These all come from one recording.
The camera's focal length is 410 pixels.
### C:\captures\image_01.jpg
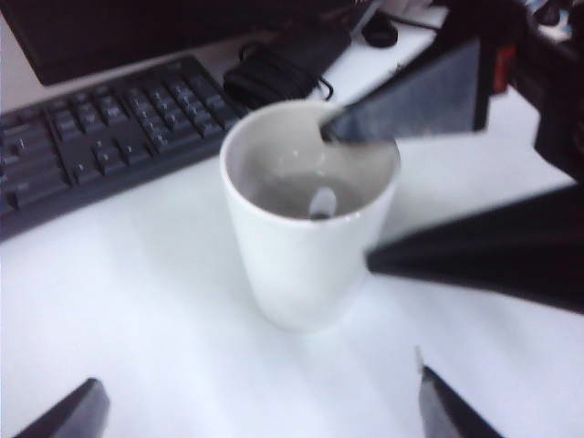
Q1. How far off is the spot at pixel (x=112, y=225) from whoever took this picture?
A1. 321 mm

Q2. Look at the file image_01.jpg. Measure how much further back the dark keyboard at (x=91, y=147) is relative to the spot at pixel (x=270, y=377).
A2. 91 mm

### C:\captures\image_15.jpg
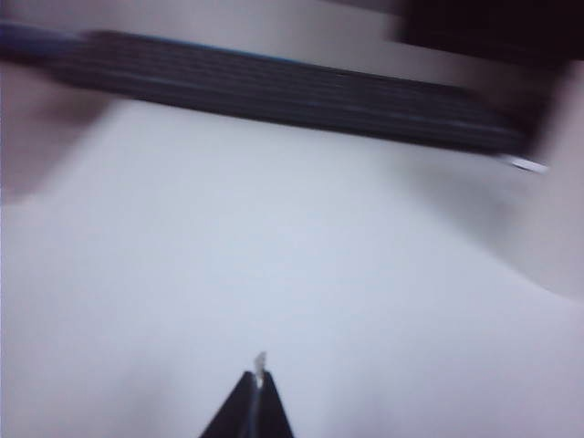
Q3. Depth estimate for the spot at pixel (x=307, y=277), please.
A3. 237 mm

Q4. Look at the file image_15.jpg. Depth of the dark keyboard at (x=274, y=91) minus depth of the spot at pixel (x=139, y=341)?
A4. 202 mm

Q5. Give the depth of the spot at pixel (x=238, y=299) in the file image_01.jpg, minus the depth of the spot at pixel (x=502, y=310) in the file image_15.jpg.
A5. 37 mm

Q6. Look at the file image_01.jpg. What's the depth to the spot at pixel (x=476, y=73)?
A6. 172 mm

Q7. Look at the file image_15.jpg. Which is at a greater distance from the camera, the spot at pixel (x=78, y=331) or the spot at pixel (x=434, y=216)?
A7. the spot at pixel (x=434, y=216)

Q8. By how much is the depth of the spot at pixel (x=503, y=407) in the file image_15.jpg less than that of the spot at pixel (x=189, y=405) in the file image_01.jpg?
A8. 46 mm

